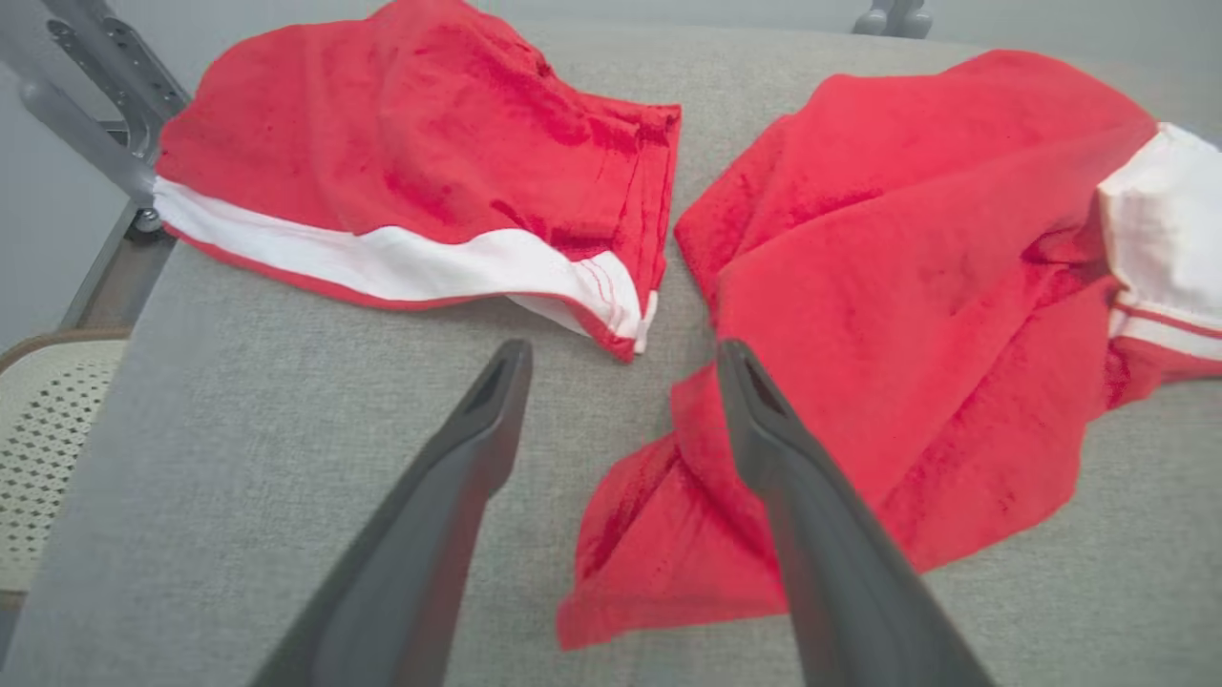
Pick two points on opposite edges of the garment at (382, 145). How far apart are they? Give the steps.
Actual size ≈ 26.1 cm
Opposite edges: (189, 105), (669, 206)
Size in the image = sqrt((669 - 189)^2 + (206 - 105)^2) = 491 px
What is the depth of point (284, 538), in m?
0.176
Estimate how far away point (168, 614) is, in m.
0.166
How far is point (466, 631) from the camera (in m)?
0.164
